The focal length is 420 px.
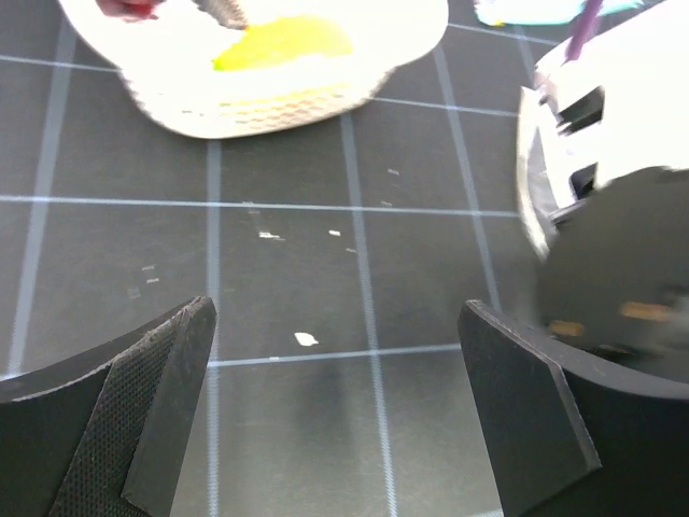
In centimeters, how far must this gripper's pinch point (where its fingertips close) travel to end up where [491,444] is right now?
6.4

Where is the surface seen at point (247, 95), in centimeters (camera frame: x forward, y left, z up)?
(24.6, 5.8, 9.7)

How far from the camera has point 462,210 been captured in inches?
13.67

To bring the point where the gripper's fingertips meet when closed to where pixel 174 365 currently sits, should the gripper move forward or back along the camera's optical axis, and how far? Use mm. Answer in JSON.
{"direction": "back", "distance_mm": 33}

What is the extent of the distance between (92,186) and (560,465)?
294mm

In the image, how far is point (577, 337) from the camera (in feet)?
0.35

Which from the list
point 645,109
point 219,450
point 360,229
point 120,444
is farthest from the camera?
point 360,229

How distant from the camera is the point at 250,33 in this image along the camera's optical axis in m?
0.28

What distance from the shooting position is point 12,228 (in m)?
0.25

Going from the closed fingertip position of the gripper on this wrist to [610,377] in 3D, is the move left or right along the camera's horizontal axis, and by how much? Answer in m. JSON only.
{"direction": "right", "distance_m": 0.055}

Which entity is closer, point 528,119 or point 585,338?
point 585,338

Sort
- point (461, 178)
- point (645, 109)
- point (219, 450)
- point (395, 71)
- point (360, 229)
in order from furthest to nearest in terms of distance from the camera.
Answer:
1. point (395, 71)
2. point (461, 178)
3. point (360, 229)
4. point (219, 450)
5. point (645, 109)

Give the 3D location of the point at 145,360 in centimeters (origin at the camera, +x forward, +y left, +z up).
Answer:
(9.9, 4.7, -2.3)

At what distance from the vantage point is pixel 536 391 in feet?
0.30

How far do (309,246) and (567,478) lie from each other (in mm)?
235

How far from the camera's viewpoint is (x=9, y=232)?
9.80 inches

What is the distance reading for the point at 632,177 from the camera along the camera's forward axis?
0.11 meters

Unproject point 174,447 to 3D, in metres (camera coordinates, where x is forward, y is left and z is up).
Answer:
(0.116, 0.047, -0.052)

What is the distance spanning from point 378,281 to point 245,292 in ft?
0.30

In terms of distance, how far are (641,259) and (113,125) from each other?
1.033ft

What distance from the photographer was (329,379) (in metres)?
0.27

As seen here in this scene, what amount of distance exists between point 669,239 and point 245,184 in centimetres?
25.8

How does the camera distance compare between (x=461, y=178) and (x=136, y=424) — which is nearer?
(x=136, y=424)

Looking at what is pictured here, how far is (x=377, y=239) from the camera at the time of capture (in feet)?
1.04

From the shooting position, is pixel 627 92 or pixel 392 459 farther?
pixel 392 459

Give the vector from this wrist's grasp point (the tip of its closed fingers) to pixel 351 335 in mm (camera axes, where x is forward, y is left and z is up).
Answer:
(135, -7, -32)

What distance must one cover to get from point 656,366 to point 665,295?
0.02m
